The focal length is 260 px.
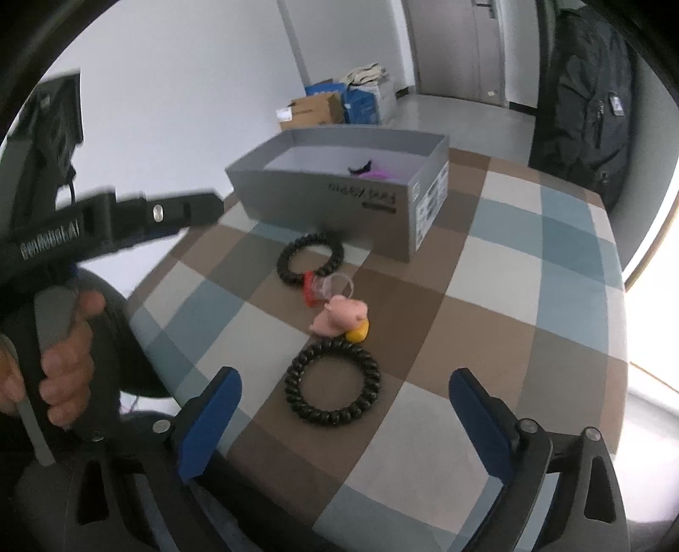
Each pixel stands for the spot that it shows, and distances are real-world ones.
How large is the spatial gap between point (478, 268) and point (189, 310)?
22.8 cm

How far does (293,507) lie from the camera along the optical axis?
97 mm

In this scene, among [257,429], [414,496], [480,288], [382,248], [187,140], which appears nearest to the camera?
[414,496]

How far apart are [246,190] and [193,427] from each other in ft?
0.691

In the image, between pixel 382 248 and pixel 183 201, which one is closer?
pixel 183 201

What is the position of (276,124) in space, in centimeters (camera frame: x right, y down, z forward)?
(-33.7, -82.0, 102.6)

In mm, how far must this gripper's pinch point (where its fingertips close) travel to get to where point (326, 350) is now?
22

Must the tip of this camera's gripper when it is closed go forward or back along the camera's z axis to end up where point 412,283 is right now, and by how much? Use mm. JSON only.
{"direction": "forward", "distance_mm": 39}

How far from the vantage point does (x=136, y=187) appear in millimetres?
659

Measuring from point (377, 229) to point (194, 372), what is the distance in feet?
0.529

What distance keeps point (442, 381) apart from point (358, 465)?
2.39 inches

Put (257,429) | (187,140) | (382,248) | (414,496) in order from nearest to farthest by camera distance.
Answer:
(414,496) → (257,429) → (382,248) → (187,140)

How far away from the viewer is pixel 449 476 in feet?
0.313

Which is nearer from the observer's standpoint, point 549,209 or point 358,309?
point 358,309

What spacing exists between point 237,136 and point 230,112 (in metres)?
0.117

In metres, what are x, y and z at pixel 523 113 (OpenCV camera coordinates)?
(1.512, -1.551, 1.431)

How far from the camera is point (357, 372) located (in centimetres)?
14.0

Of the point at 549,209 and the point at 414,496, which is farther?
the point at 549,209

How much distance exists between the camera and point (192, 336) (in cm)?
17.6

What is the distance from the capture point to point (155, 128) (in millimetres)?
612

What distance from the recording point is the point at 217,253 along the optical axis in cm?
23.1

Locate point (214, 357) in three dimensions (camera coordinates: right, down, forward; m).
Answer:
(-0.091, 0.043, 0.162)

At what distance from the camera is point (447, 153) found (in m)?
0.180

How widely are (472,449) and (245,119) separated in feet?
4.140

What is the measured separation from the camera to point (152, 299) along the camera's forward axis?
214mm

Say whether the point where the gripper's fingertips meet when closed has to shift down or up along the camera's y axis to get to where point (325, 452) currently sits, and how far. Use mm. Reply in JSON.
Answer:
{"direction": "down", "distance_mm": 42}

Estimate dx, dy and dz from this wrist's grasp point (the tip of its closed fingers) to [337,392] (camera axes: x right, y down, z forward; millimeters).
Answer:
(-6, 16, 5)
